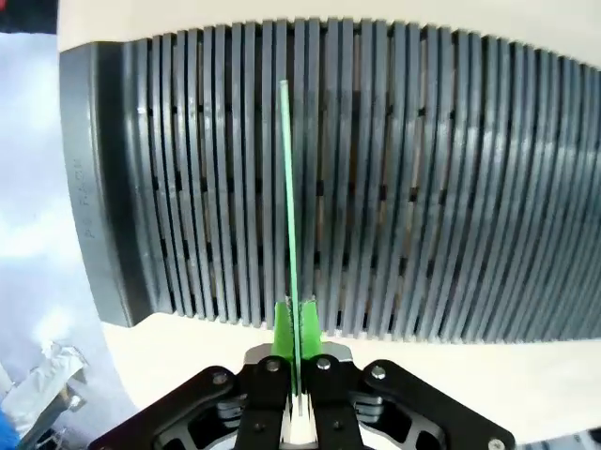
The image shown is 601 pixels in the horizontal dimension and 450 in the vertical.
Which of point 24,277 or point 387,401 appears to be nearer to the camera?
point 387,401

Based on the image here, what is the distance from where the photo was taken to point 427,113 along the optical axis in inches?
5.81

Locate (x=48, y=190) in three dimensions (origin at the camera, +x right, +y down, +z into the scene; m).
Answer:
(-1.070, -0.168, 1.163)

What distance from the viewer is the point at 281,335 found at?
0.429 ft

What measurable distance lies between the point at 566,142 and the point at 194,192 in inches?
8.14

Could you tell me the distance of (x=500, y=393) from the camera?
0.711 ft

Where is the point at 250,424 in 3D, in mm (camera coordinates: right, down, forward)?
(-14, 53, 82)

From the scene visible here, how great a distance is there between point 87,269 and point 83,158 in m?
0.071

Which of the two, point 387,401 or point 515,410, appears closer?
point 387,401

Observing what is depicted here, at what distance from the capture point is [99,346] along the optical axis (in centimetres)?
144.9

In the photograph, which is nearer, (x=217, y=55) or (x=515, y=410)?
(x=217, y=55)

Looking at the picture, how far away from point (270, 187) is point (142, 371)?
0.742ft

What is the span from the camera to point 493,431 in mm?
72

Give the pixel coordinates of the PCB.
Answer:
[288,197]

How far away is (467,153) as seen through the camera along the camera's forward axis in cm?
15.1

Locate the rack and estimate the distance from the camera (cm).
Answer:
[423, 187], 16.1 cm

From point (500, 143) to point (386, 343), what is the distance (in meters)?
0.146

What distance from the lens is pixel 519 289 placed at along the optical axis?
0.572 feet

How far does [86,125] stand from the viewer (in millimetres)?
153
